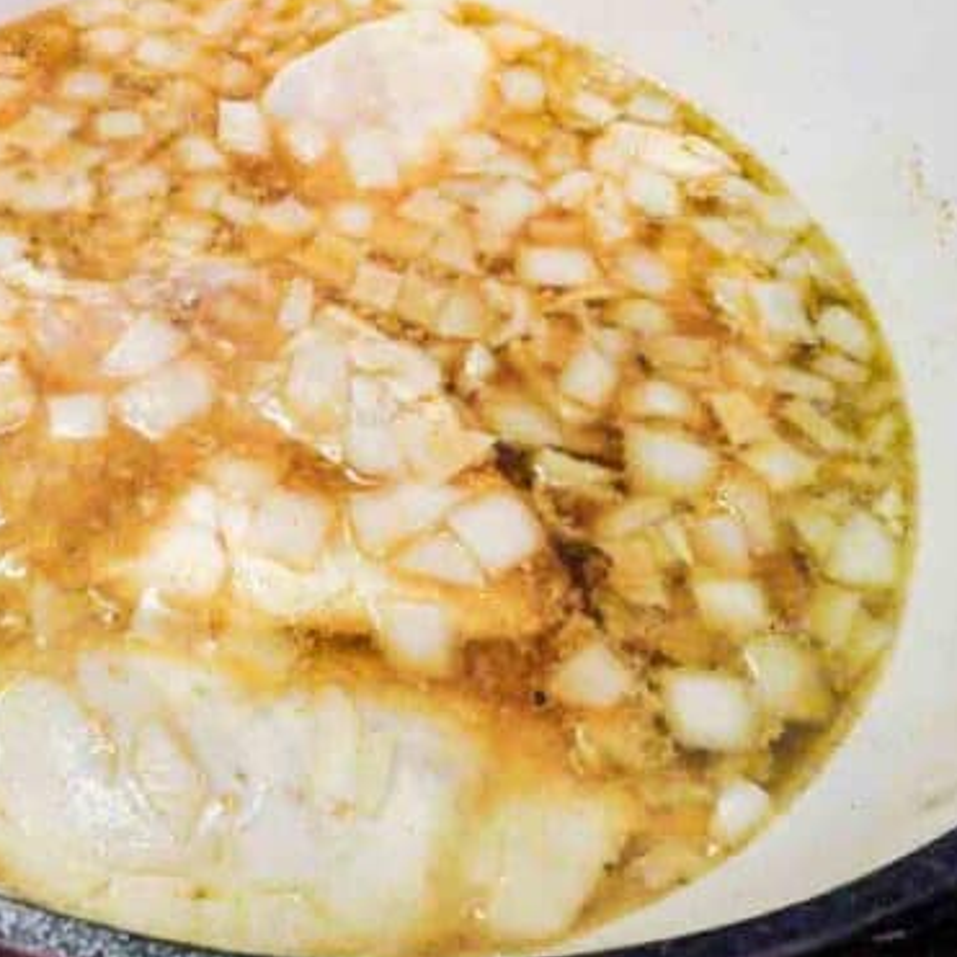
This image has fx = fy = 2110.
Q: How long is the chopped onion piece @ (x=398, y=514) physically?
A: 21 millimeters
